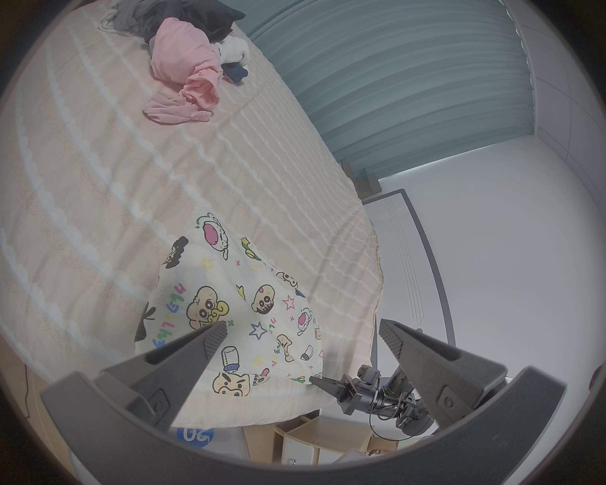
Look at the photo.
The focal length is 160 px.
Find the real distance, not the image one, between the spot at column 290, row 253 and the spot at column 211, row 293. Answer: 250 mm
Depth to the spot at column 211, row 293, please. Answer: 150 mm
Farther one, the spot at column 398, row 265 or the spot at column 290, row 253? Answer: The spot at column 398, row 265
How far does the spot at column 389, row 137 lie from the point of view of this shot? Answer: 1260 mm
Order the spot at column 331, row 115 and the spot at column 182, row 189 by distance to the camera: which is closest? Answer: The spot at column 182, row 189
